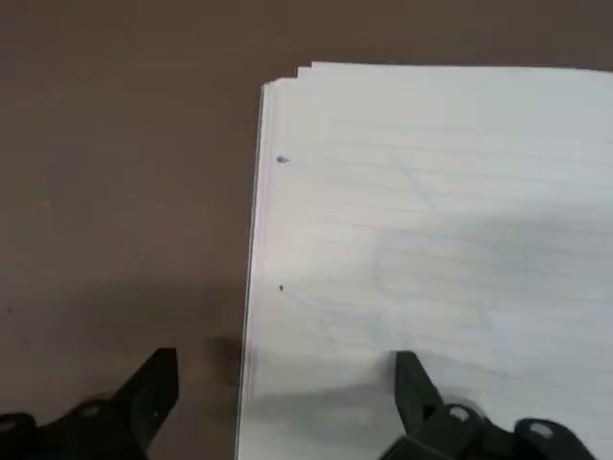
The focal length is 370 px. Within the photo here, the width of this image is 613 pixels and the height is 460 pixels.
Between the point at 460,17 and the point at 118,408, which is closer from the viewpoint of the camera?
the point at 118,408

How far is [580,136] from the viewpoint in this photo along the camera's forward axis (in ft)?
0.455

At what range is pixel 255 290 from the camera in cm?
15.7

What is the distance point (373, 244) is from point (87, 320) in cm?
13.3

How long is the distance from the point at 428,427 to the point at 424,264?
69mm

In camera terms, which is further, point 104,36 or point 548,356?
point 104,36

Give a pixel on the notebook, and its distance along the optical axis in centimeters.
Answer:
[431, 240], 14.6 centimeters

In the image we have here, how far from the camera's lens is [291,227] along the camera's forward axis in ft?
0.507

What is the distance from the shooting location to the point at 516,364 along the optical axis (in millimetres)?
142

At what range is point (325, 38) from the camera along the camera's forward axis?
0.155 metres

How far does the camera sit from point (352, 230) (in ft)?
0.495

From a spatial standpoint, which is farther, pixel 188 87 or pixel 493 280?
pixel 188 87

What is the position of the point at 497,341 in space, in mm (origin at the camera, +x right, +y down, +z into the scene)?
(73, 41, 143)

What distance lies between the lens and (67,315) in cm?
17.0

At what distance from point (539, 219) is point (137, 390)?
0.151 meters

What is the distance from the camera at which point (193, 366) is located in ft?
0.529

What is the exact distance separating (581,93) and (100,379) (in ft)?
0.763

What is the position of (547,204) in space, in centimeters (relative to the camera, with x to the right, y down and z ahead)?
(9.1, -1.2, 14.0)
